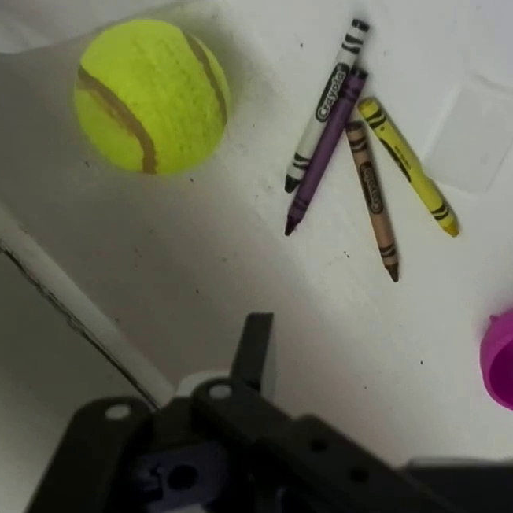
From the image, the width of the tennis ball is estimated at 58 mm.
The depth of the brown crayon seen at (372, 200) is 289 mm.
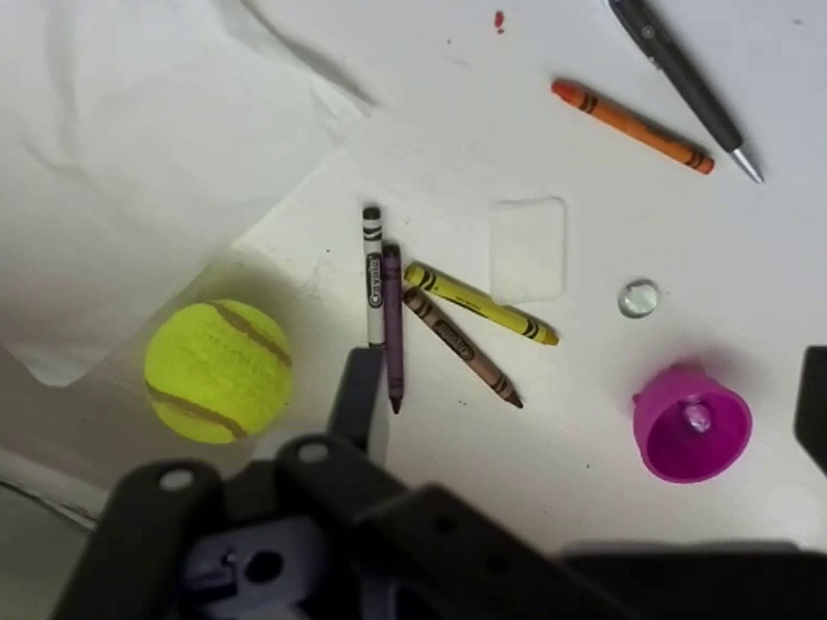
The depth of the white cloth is 315 mm.
